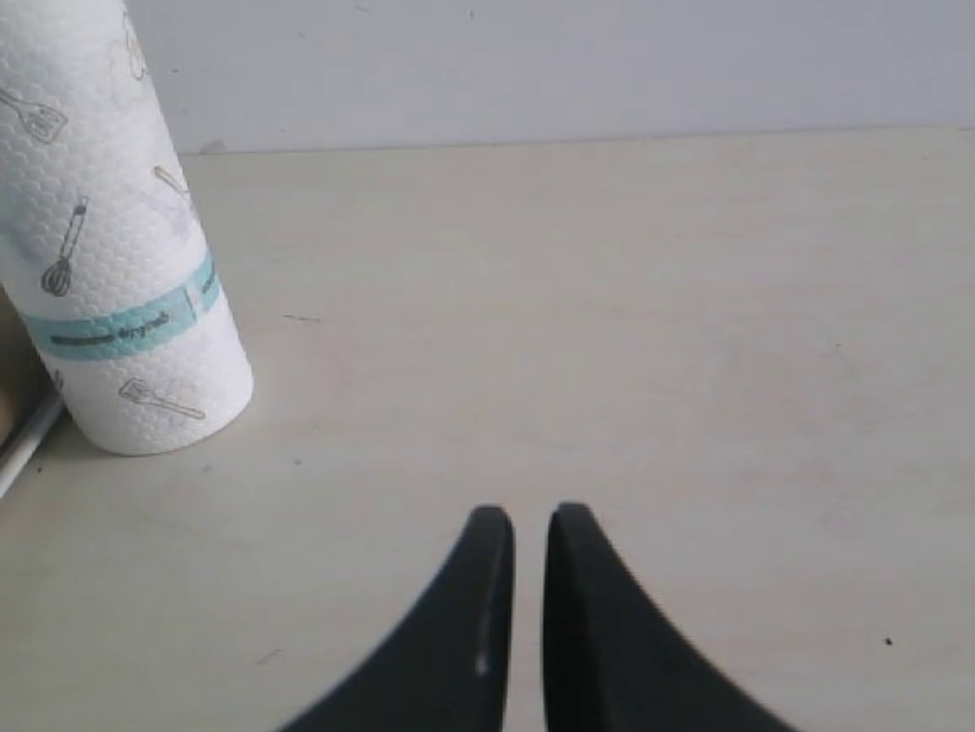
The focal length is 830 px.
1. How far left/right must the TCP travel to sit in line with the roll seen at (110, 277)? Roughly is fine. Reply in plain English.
Roughly 7 in to the left for the roll seen at (110, 277).
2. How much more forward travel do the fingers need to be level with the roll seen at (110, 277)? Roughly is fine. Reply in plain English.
Approximately 9 in.
